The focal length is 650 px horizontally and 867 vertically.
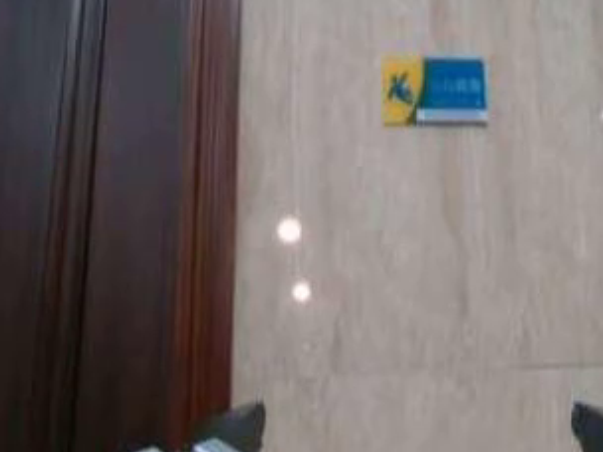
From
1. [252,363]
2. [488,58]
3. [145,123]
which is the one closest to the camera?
[252,363]

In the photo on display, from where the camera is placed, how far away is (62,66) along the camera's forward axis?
84.7 centimetres

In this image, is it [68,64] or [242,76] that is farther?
[68,64]

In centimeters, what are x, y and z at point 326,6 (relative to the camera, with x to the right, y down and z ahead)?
(3.0, -18.7, 73.1)

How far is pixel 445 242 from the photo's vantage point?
0.671 m

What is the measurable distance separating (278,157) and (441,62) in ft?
0.663

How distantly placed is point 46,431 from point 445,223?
46.7 centimetres

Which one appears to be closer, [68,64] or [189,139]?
[189,139]

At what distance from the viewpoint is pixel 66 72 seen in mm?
845

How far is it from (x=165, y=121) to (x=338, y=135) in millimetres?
245

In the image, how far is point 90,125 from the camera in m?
0.829

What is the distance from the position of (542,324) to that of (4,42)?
0.698 metres

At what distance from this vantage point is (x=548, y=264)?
0.665 metres

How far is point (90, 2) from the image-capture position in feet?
2.840

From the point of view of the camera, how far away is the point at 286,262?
0.667 metres

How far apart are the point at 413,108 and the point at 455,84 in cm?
5.4

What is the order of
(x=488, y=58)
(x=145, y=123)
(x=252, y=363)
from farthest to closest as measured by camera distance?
(x=145, y=123), (x=488, y=58), (x=252, y=363)

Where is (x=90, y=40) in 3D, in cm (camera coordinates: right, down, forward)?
(-26.3, -17.7, 85.4)

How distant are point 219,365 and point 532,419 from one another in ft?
1.032

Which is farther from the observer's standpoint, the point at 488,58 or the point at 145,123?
the point at 145,123

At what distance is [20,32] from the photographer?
858 millimetres

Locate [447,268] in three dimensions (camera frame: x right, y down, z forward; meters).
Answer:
(0.154, 0.033, 0.665)

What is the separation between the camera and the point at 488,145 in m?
0.695
